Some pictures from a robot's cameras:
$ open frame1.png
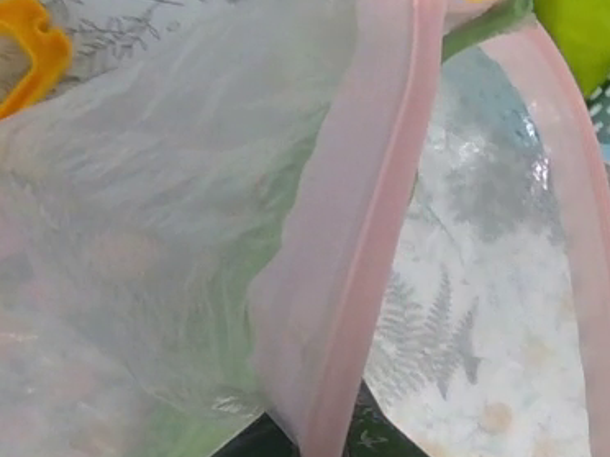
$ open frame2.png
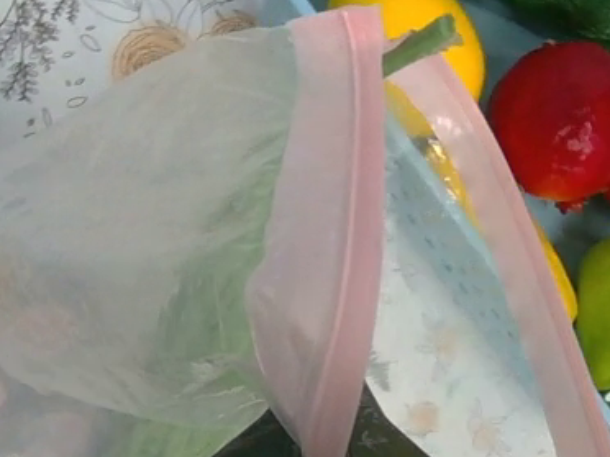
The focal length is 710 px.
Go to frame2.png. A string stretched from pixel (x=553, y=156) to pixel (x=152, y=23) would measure 0.20 m.
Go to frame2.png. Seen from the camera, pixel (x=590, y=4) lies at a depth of 0.36 m.
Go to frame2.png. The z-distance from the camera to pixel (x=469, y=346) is 0.38 m.
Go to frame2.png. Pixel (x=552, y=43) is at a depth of 0.34 m.
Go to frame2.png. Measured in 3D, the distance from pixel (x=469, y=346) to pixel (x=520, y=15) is 0.18 m.
